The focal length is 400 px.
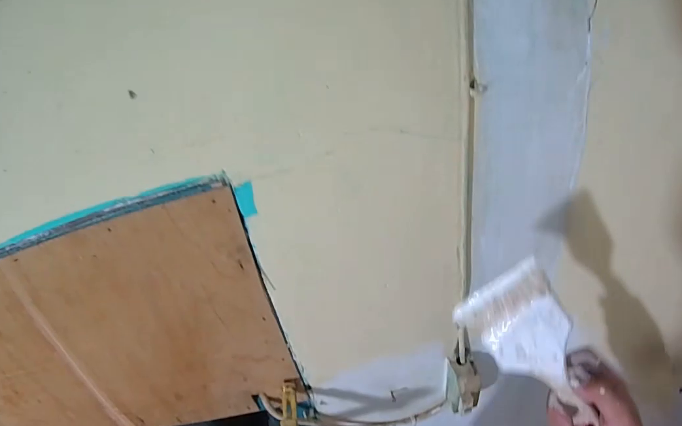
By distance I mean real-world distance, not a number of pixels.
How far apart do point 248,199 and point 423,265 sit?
22.5 cm

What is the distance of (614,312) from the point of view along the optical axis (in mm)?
420

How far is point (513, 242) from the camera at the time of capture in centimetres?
50.7

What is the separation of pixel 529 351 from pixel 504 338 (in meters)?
0.025

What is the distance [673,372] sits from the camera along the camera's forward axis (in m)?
0.318

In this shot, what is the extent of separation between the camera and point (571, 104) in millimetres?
413

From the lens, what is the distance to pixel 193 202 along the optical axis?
1.261ft

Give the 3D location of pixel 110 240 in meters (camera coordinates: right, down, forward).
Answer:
(-0.250, 0.023, 0.383)

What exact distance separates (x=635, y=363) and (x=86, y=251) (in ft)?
2.198

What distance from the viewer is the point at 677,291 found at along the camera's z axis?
0.312 meters

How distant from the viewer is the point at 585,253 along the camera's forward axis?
46.8 cm

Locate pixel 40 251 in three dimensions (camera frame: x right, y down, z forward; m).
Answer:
(-0.347, 0.032, 0.364)

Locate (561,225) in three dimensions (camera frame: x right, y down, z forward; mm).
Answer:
(306, 12, 502)

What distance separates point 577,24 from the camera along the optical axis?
366 millimetres

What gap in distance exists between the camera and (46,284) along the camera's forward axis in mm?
385
